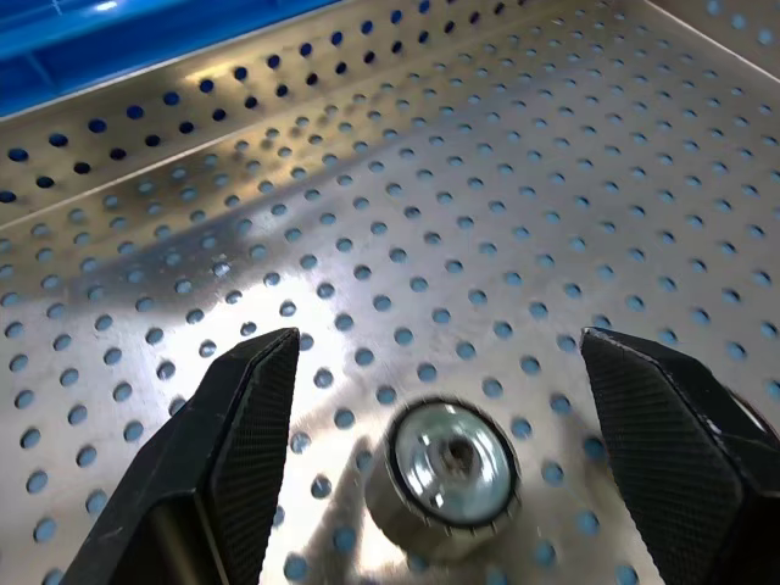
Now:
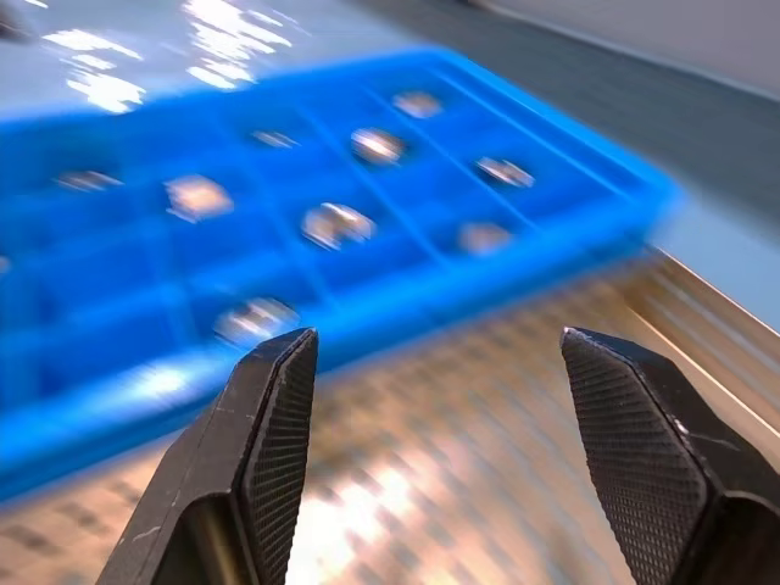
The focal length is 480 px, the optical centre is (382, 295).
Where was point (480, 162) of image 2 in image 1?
out of view
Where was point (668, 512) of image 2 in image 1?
on the gripper
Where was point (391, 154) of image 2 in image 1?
out of view
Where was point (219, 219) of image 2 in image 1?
out of view
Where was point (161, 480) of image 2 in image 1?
on the gripper
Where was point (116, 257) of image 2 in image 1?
out of view
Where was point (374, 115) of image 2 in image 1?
out of view
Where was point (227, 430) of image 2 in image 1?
on the gripper
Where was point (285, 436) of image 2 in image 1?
on the gripper
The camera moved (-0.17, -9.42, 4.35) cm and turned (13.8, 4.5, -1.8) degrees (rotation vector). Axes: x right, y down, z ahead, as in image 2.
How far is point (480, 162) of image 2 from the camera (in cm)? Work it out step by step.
In image 1: out of view, so can't triangulate
Depth ≈ 30.4 cm
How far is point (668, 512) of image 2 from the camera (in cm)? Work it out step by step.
In image 1: it moves with the camera, so can't triangulate
Depth ≈ 6.6 cm
